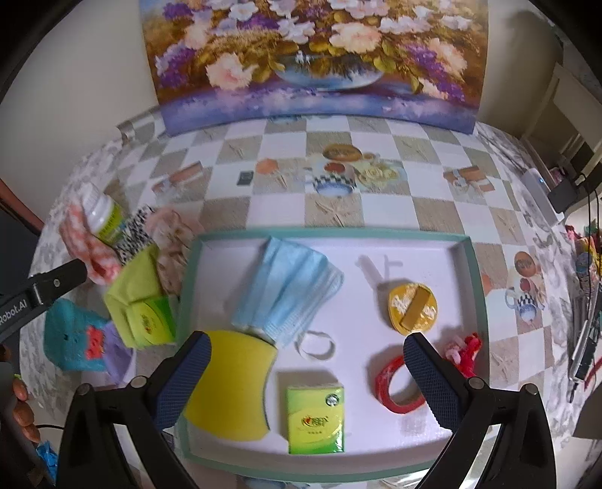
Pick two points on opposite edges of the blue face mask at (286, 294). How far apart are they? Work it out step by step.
Actual span ~ 6.2 cm
Edge pixels: (253, 278), (318, 309)
Span in pixels = sqrt((318 - 253)**2 + (309 - 278)**2) = 72 px
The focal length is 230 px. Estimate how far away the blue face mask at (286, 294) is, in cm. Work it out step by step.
Distance = focal length * actual span / span in pixels = 230 * 6.2 / 72 = 19.8 cm
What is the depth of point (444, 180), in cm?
26.3
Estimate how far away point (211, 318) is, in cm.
21.3
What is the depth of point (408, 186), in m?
0.260
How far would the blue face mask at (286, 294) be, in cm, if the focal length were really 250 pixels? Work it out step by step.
Distance = focal length * actual span / span in pixels = 250 * 6.2 / 72 = 21.5 cm
